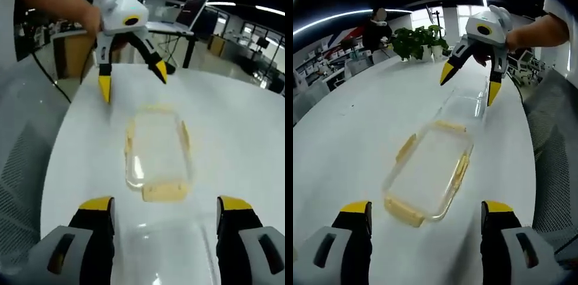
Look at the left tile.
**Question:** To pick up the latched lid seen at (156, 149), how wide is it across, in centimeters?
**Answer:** Probably around 11.6 cm.

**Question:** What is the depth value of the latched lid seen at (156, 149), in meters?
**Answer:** About 0.246 m from the camera.

